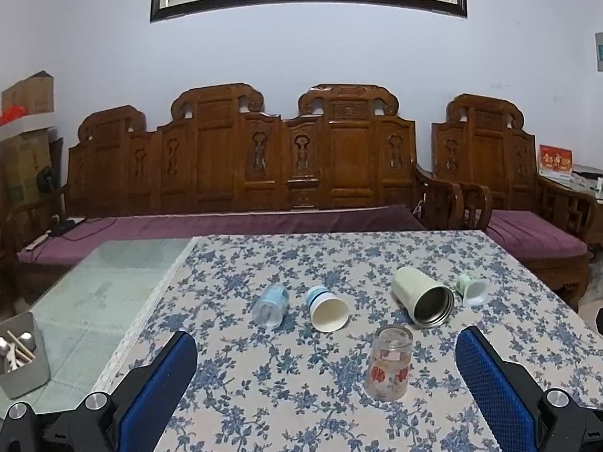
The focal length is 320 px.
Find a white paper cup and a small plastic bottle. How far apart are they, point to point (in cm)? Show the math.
White paper cup: pixel (329, 311), depth ≈ 58.8 cm
Small plastic bottle: pixel (268, 311), depth ≈ 59.3 cm
Offset across the image ≈ 11.5 cm
Depth offset = 59.3 - 58.8 = 0.5 cm
Distance = √(offset across the image² + depth offset²) = √(11.5² + 0.5²) = 11.5 cm
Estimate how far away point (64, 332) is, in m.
0.521
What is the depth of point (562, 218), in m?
1.407
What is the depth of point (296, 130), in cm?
161.4
